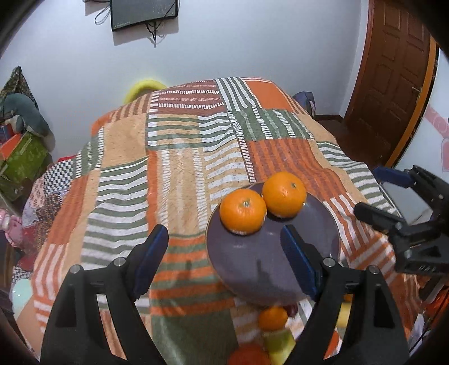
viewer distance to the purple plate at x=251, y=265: 0.202 m
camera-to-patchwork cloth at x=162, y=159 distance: 0.329 m
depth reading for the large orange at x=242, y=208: 0.215 m
